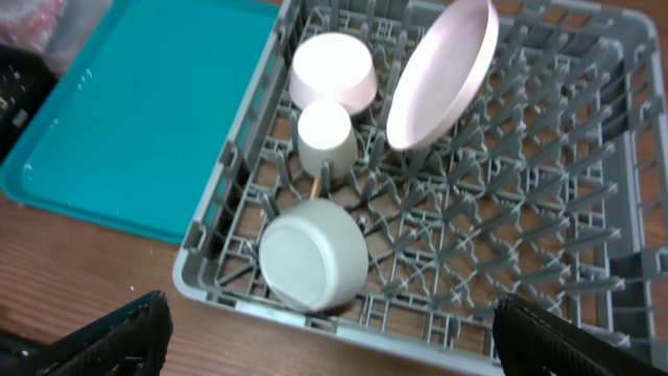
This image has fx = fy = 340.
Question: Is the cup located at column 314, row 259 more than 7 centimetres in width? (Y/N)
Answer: Y.

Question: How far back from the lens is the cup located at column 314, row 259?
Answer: 29.8 centimetres.

